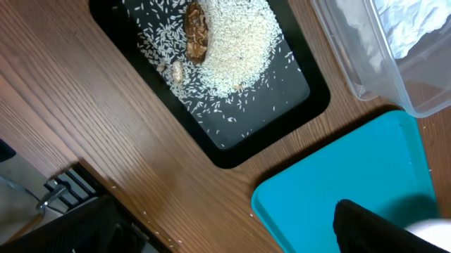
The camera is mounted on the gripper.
**Question:** so is the large teal tray seen at 368,169 left of the tool tip or what
Reply YES or NO.
**Answer:** NO.

**Question:** so is the black tray seen at 303,91 left of the tool tip or what
Reply YES or NO.
**Answer:** NO.

**Question:** What forward distance along the gripper's pointing direction separates the fingertips from the black tray seen at 303,91? (Unit: inches)
**Answer:** About 10.0 inches.

**Question:** How far must I push the gripper forward so the fingertips line up with the large teal tray seen at 368,169? (Unit: inches)
**Answer:** About 10.4 inches.

